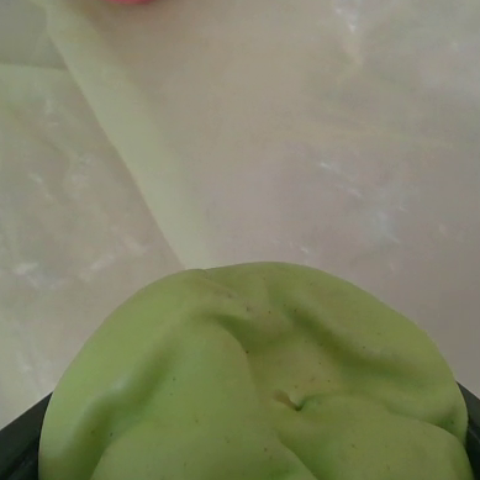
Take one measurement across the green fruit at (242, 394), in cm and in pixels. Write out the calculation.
True size: about 6.6 cm
Opposite edges: (53, 394), (462, 394)
Size in pixels = 462 - 53 = 409 px
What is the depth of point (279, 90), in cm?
20.1
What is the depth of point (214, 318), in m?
0.077
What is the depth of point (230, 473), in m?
0.063
